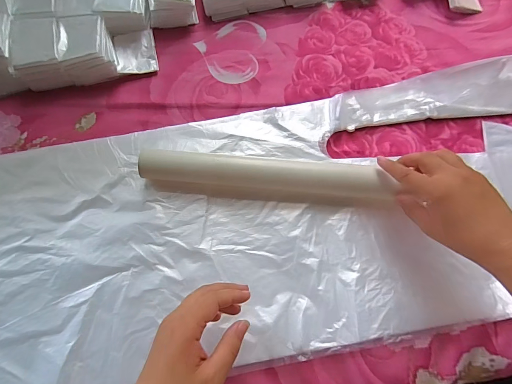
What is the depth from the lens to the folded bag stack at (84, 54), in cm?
47.5
